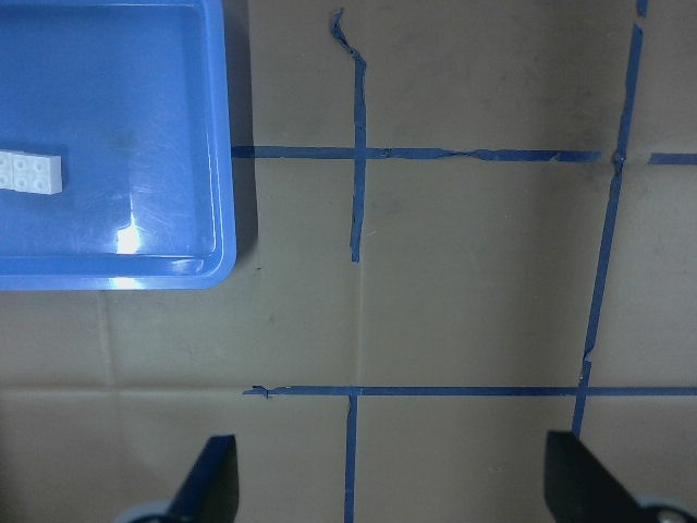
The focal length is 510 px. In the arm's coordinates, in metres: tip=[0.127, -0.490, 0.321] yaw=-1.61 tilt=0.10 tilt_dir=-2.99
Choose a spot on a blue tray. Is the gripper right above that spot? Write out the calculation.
Blue tray: at (114, 86)
Where the gripper would land: (357, 251)
Offset right in the image ≈ -0.207 m
Offset up in the image ≈ 0.154 m
Image right, in the arm's axes = (cos(yaw), sin(yaw)) = (cos(-1.61), sin(-1.61)) = (-0.039, -0.999)
Image up, in the arm's axes = (-sin(yaw), cos(yaw)) = (0.999, -0.039)
Move = offset right × image right + offset up × image up = -0.207 × (-0.039, -0.999) + 0.154 × (0.999, -0.039) = (0.162, 0.201) m
New position = tip + move = (0.127, -0.490) + (0.162, 0.201) = (0.289, -0.289) m
Distance to move = √(0.162² + 0.201²) = 0.258 m
Lined up (within 0.02 m)? 0.258 ≥ 0.02, so no
